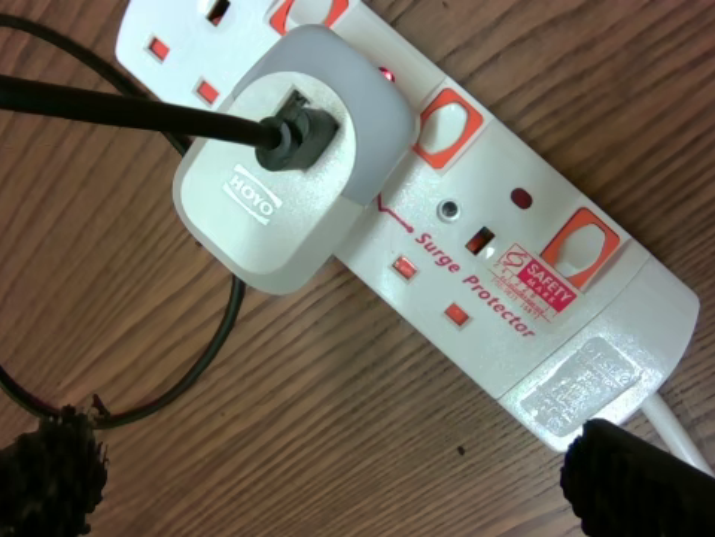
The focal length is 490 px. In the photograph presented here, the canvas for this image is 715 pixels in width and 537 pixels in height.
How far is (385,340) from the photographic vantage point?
0.626 ft

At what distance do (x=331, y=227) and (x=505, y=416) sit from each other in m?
0.111

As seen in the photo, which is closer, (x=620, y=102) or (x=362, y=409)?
(x=620, y=102)

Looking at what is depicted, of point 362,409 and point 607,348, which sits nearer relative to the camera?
point 607,348

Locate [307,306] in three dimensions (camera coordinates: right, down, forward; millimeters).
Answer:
(-20, 15, 195)

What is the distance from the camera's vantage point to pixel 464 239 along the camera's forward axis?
0.149 m

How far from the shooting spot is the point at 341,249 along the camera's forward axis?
15.9cm

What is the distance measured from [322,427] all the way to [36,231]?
0.512ft

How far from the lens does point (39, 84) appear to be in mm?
66

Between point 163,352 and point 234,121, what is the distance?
158 mm

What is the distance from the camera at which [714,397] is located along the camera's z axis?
0.170 m

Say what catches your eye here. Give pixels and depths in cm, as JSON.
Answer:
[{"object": "white adapter", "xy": [262, 228], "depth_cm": 12.7}, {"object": "socket", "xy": [513, 284], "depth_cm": 14.9}]

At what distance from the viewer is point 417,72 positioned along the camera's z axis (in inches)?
5.74

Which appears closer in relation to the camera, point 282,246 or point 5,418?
point 282,246

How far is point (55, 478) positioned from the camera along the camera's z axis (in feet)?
0.256

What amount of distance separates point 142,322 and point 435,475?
14.2cm

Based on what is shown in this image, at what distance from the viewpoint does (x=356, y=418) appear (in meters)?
0.201

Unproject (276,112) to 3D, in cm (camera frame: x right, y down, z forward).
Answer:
(-2.0, -3.9, 11.9)
